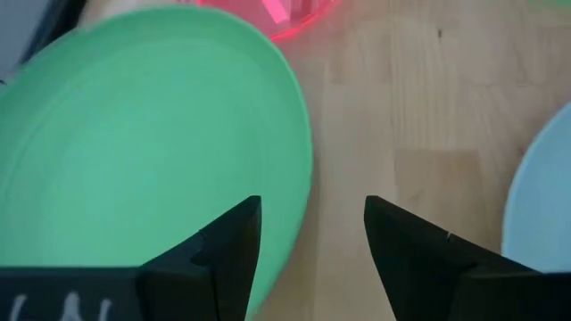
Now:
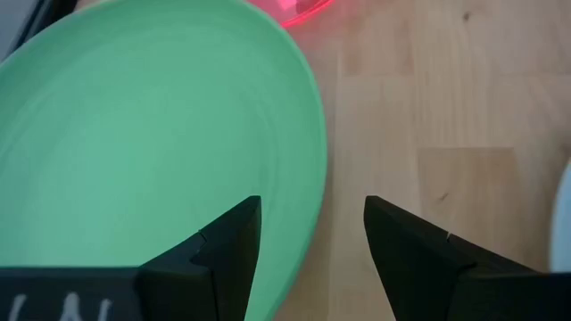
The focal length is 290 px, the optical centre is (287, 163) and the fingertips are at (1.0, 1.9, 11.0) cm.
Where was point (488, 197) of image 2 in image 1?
[455, 195]
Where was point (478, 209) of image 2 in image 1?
[446, 207]
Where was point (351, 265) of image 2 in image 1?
[338, 259]
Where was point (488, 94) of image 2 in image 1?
[457, 101]
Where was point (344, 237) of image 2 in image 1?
[332, 233]
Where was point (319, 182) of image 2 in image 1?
[306, 182]
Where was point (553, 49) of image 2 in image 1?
[512, 62]
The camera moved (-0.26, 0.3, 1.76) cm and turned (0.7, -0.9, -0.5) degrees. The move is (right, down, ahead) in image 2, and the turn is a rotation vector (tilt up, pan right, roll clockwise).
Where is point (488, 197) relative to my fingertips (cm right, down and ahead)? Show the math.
Same point in image 1: (455, 195)
Lens distortion: small
With the camera's turn undone = (455, 195) rotated by (-0.7, 0.9, 0.5) degrees = (461, 200)
Shift in x = 461 − 488 = -27 px
Pixels from centre = 461 − 287 = 174 px
Depth = (focal length × move right − pixels from centre × move ahead) ÷ shift = (290 × (-0.26) − 174 × 1.76) ÷ (-27) = (-75.4 − 306.24) ÷ (-27) = -381.64 ÷ (-27) = 14.1 cm
Right of the camera = (x − centre x) × depth ÷ focal length = (488 − 287) × 14.1 ÷ 290 = 9.8 cm
Down from the camera = (y − centre y) × depth ÷ focal length = (197 − 163) × 14.1 ÷ 290 = 1.7 cm
From the fingertips = (right, down, depth) − fingertips = (9.8, 1.7, 14.1) − (1.0, 1.9, 11.0) = (8.8, -0.2, 3.1) cm
Between the fingers? no
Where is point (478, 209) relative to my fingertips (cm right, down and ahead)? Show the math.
Same point in image 1: (446, 207)
Lens distortion: small
With the camera's turn undone = (446, 207) rotated by (-0.7, 0.9, 0.5) degrees = (452, 212)
Shift in x = 452 − 478 = -26 px
Pixels from centre = 452 − 287 = 165 px
Depth = (focal length × move right − pixels from centre × move ahead) ÷ shift = (290 × (-0.26) − 165 × 1.76) ÷ (-26) = (-75.4 − 290.4) ÷ (-26) = -365.8 ÷ (-26) = 14.1 cm
Right of the camera = (x − centre x) × depth ÷ focal length = (478 − 287) × 14.1 ÷ 290 = 9.3 cm
Down from the camera = (y − centre y) × depth ÷ focal length = (209 − 163) × 14.1 ÷ 290 = 2.2 cm
From the fingertips = (right, down, depth) − fingertips = (9.3, 2.2, 14.1) − (1.0, 1.9, 11.0) = (8.3, 0.3, 3.1) cm
Between the fingers? no
